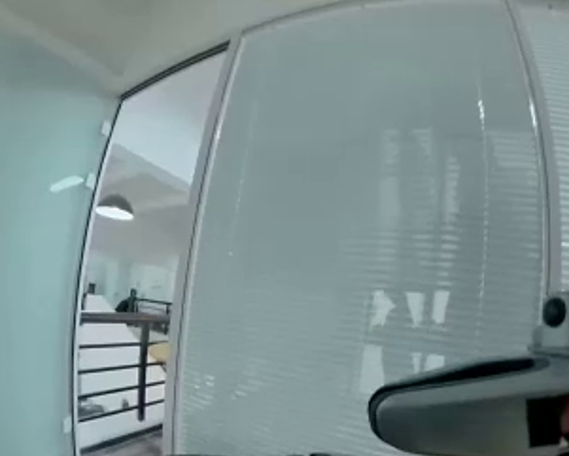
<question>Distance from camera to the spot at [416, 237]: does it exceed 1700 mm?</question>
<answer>No.</answer>
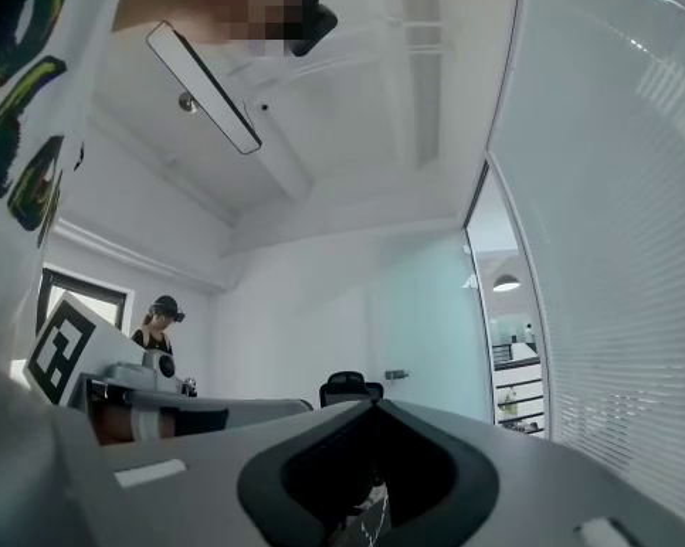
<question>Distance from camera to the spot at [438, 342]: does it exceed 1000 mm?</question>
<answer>Yes.</answer>
